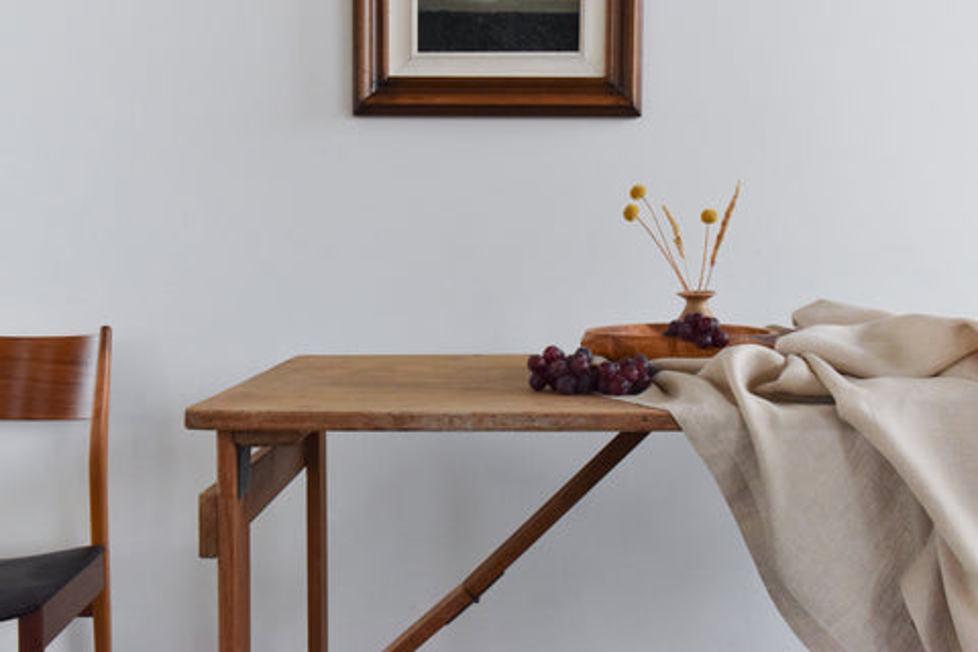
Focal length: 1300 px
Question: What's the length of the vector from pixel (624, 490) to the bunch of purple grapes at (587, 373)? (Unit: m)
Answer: 0.87 m

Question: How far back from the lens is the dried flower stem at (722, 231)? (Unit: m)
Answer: 2.10 m

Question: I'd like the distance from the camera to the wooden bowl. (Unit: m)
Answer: 1.94 m

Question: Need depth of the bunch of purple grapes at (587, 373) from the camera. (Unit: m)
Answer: 1.77 m

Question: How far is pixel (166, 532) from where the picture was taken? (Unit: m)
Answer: 2.58 m

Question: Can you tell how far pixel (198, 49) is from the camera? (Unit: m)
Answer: 2.51 m

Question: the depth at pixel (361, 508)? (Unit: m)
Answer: 2.59 m

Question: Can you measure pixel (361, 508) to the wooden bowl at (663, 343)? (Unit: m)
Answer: 0.89 m

